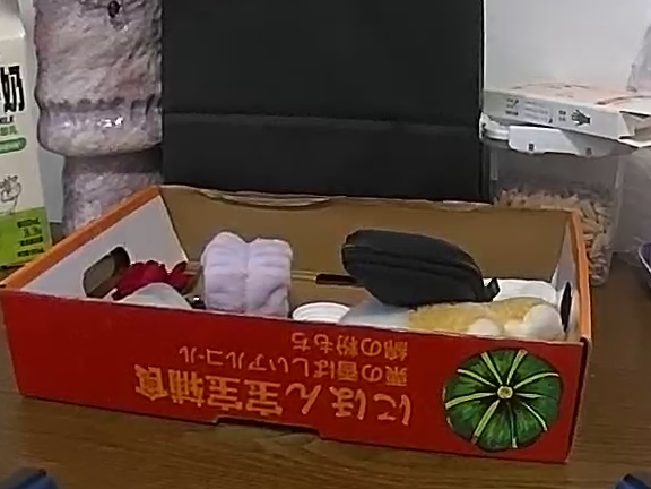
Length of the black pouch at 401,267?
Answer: 7.4 cm.
